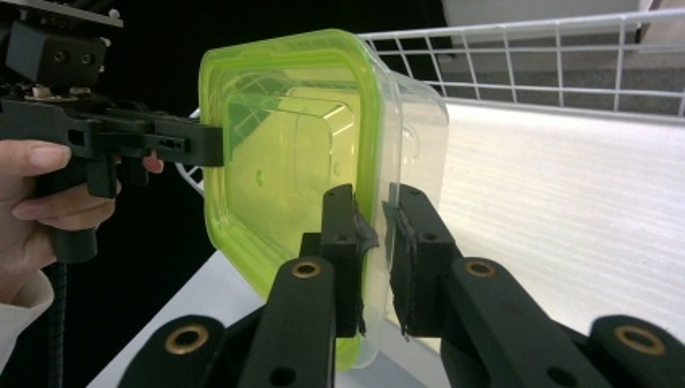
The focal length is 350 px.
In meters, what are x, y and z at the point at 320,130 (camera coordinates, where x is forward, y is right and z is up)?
(0.173, -0.010, 0.031)

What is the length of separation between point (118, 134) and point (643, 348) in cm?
22.0

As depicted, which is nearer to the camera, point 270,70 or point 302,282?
point 302,282

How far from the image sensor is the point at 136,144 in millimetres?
194

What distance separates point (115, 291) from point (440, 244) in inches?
51.42

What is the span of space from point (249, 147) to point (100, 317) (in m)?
1.23

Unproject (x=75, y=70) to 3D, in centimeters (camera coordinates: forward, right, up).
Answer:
(22.3, -17.0, 7.9)

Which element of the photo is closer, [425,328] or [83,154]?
[425,328]

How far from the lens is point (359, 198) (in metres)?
0.10

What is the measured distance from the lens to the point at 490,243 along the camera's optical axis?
14.10 inches

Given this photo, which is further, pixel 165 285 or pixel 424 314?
pixel 165 285

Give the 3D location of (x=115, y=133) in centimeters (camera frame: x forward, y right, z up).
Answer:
(18.7, -12.2, 3.2)

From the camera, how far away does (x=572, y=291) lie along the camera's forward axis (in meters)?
0.30

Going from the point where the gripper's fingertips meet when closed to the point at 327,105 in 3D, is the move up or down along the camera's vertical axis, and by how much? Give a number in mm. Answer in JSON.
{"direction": "up", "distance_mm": 48}

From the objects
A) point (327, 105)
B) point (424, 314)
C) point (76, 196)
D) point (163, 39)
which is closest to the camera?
point (424, 314)

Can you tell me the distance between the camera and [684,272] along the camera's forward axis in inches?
10.66

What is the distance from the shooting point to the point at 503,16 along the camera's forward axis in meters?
1.82

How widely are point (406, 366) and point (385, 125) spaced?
30.3 centimetres

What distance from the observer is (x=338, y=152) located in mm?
170

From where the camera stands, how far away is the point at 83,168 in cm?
21.4

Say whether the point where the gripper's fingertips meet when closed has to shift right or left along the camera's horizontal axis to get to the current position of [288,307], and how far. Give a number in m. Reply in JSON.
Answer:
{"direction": "left", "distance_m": 0.018}

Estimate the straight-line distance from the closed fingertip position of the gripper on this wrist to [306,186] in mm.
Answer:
79

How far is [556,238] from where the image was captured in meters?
0.33

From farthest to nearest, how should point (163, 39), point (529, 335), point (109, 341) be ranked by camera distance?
point (109, 341) → point (163, 39) → point (529, 335)

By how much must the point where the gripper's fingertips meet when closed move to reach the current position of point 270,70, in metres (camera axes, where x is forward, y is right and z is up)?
(0.061, -0.044, 0.068)

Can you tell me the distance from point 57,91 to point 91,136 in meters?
0.07

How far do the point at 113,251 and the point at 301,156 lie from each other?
112.2 cm
